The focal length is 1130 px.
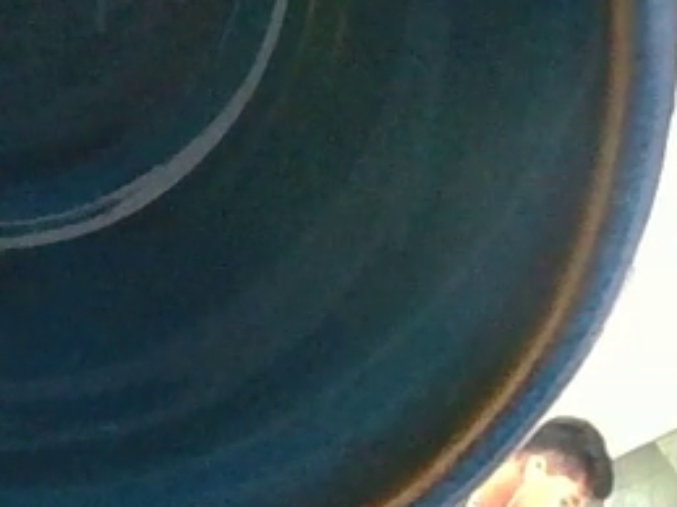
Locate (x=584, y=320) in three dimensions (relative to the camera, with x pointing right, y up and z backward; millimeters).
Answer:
(17, -5, -88)

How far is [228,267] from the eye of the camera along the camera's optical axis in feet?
0.335

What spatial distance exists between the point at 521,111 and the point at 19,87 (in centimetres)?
4.4

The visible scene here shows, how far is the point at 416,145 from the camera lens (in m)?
0.097

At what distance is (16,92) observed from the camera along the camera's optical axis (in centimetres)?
10.2

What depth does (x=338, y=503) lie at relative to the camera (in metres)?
0.091

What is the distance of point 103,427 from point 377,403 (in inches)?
0.91

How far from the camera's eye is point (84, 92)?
10.4cm

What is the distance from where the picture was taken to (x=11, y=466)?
0.092 meters

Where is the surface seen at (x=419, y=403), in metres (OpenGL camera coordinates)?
(0.006, -0.012, -0.093)

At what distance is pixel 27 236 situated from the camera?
103mm

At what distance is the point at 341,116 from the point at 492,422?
0.029 metres

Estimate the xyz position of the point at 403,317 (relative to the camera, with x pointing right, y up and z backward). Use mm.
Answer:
(5, -5, -96)

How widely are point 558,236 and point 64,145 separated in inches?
1.74

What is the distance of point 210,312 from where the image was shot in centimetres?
10.1

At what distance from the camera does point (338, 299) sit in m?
0.099
